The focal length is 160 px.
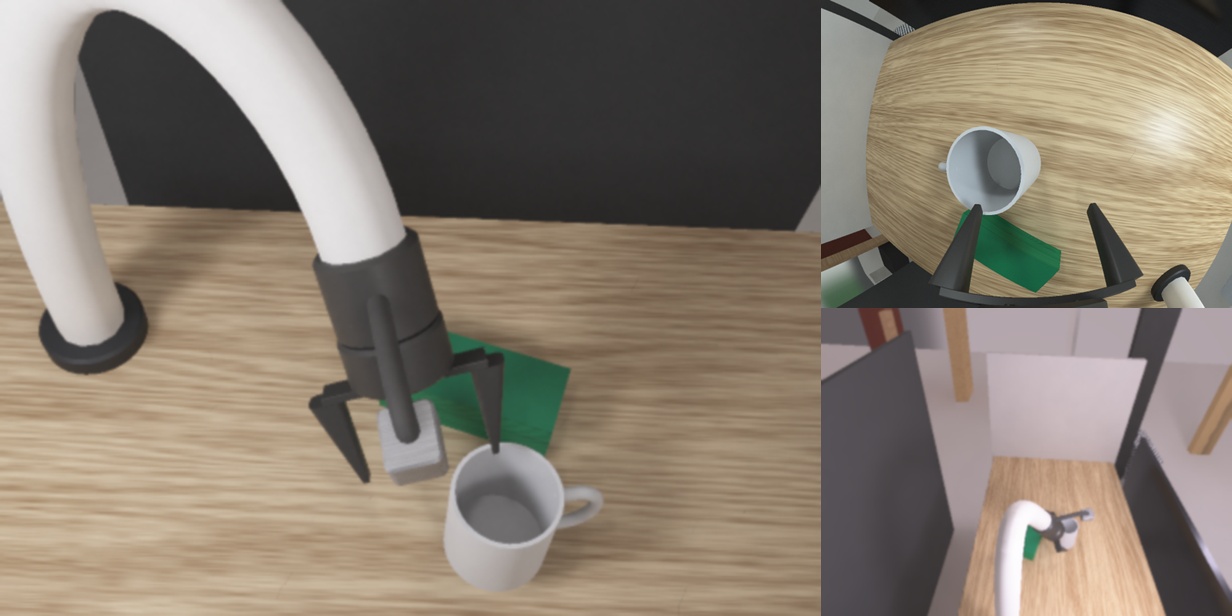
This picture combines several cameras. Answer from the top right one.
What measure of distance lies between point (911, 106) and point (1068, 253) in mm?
395

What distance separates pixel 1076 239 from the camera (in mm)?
205

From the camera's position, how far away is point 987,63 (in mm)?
226

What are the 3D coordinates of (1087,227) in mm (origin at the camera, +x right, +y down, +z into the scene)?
(85, 102, 201)

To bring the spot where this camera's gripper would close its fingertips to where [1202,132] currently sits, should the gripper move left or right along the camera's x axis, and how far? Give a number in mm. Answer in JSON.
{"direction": "right", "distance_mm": 275}

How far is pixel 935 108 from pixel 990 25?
180 mm

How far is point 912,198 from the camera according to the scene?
0.277m

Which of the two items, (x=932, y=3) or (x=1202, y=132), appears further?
(x=932, y=3)

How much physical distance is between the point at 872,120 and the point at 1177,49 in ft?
2.390

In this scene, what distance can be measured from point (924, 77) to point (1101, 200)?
380 millimetres

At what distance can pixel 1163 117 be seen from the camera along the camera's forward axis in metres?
0.170

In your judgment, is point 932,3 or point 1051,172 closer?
point 1051,172

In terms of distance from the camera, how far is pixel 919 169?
266 mm

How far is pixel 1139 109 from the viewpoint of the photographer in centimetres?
17.9

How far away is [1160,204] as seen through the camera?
17.4cm

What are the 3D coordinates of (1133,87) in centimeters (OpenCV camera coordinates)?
(14.8, -9.2, 17.9)

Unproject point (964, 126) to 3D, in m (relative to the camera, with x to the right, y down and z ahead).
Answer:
(-0.096, -0.042, 0.238)

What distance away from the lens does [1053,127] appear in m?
0.208

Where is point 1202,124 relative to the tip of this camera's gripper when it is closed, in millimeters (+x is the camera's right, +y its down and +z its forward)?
(274, -92, 24)

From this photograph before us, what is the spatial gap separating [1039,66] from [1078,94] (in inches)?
2.68

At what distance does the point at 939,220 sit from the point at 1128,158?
32.7cm

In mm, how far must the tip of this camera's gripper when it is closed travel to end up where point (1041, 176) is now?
91

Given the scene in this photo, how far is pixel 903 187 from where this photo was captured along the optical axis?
11.16 inches

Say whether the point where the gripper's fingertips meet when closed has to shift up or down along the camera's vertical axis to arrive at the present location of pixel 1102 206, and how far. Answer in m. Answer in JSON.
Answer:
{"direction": "down", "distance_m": 0.026}

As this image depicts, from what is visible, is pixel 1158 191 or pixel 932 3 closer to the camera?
pixel 1158 191
